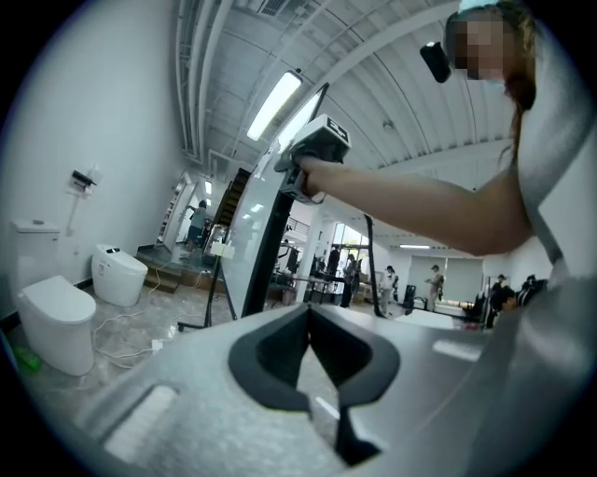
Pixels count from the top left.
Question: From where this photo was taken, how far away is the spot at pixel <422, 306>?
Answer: around 4.14 metres

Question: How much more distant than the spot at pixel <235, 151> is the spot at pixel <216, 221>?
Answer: around 1.09 metres

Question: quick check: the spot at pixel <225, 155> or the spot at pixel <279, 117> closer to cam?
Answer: the spot at pixel <279, 117>

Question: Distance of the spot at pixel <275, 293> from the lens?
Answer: around 2.77 metres

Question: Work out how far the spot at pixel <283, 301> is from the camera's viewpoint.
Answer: around 2.78 metres

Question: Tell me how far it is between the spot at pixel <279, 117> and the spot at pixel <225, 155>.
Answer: around 1.36 metres

